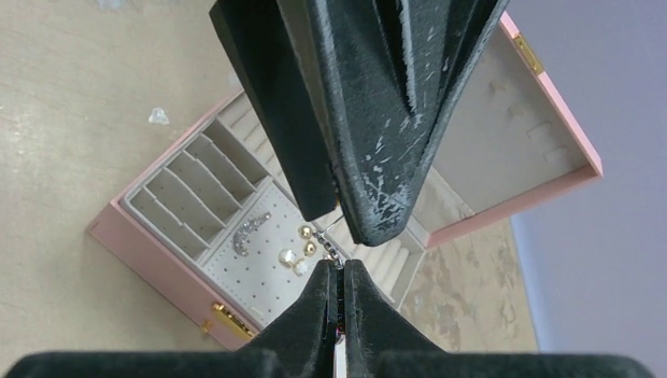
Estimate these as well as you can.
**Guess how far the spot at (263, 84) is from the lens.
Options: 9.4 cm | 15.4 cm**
15.4 cm

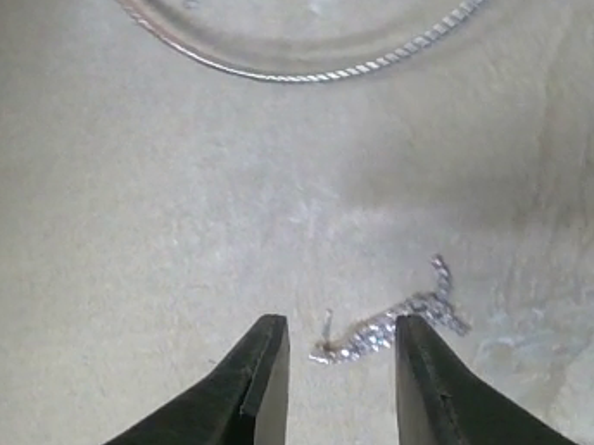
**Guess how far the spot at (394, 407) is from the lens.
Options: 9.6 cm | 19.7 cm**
19.7 cm

